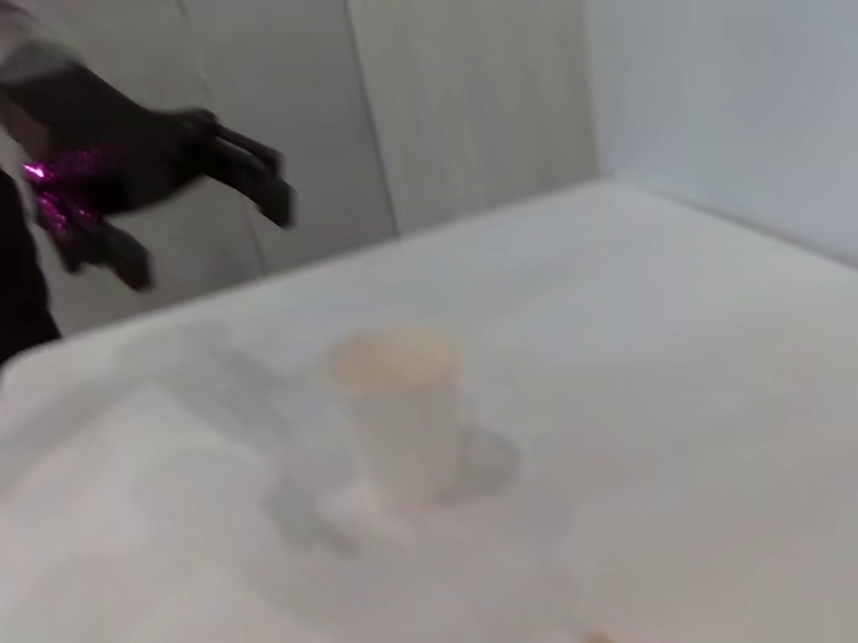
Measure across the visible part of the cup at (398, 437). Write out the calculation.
Actual size ≈ 9.4 cm
Endpoints: (388, 330), (405, 508)
Apparent size = √((405 − 388)² + (508 − 330)²) = 179 px
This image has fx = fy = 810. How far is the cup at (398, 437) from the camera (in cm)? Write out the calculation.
Depth = focal length × actual size ÷ apparent size = 810 × 9.4 ÷ 179 = 42.5 cm
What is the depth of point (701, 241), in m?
0.640
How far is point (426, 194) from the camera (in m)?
1.694
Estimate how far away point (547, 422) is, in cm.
46.5
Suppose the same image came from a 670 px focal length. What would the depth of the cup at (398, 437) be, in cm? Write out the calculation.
Depth = focal length × actual size ÷ apparent size = 670 × 9.4 ÷ 179 = 35.2 cm
